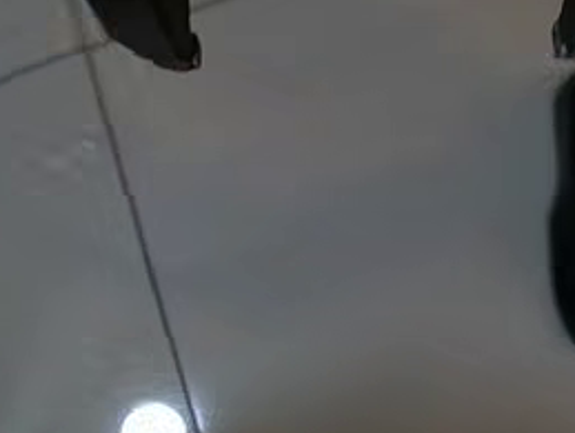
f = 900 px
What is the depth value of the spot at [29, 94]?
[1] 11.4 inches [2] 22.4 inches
2
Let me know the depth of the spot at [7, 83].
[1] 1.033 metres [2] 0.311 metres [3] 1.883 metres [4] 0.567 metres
4
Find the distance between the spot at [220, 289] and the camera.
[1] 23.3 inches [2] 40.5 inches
1
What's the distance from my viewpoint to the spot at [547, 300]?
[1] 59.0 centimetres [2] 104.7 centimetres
1
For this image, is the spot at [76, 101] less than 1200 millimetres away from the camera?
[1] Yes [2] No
1
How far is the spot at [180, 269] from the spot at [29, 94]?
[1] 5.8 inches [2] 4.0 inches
1
